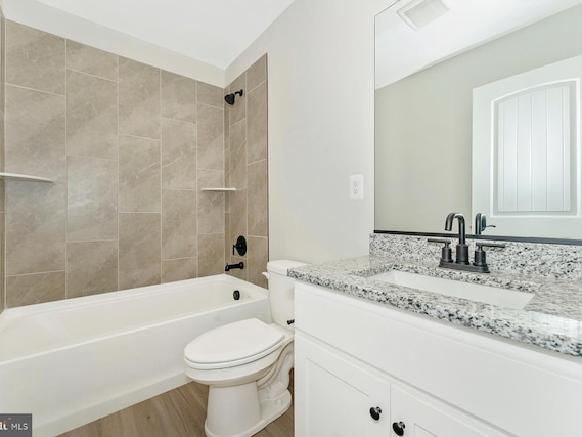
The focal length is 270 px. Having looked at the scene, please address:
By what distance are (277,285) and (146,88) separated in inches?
73.6

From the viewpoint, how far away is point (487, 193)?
981mm

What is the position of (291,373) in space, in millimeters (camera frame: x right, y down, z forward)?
(-3, 981, 1694)

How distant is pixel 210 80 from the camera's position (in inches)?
97.5

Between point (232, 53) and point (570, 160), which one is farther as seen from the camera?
point (232, 53)

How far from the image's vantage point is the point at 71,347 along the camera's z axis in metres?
1.29

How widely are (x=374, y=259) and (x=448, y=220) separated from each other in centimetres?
35

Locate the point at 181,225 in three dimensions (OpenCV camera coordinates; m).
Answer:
(-0.96, 0.06, 2.32)

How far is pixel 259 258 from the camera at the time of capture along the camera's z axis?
2.12 meters

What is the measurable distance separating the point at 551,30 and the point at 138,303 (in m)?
2.54

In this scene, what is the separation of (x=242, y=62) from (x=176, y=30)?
0.55m

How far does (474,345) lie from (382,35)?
4.41ft

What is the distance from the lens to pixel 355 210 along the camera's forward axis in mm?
1408

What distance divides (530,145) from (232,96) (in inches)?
84.7

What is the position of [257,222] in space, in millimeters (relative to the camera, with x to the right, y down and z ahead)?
(-276, 33, 2151)

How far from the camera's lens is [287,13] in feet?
5.91

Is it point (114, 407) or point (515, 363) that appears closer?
point (515, 363)

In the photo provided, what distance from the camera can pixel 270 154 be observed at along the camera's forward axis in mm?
2006

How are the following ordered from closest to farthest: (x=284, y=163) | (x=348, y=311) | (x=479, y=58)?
(x=348, y=311), (x=479, y=58), (x=284, y=163)

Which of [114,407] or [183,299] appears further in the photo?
[183,299]

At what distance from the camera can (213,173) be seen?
2494 mm

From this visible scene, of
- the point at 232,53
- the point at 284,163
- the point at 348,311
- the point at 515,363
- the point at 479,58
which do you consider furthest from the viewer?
the point at 232,53

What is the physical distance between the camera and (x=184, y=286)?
219cm
